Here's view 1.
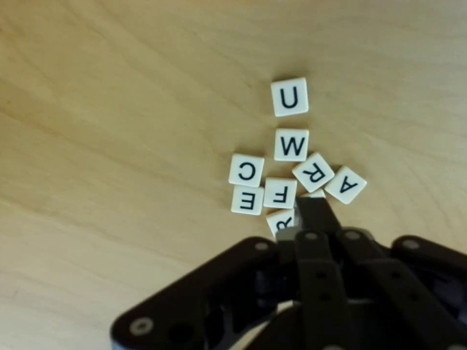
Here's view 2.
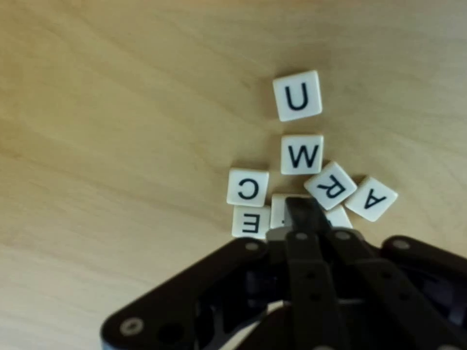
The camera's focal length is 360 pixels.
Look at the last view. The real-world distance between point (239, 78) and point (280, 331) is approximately 10.4 cm.
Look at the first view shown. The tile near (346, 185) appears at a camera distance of 21.0 cm.
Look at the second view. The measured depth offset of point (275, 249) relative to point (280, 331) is 4.2 cm.
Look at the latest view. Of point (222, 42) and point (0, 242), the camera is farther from point (0, 242).
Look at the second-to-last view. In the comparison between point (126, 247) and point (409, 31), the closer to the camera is point (409, 31).
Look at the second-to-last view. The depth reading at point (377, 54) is 18.5 cm.
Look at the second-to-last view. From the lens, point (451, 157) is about 20.6 cm away.
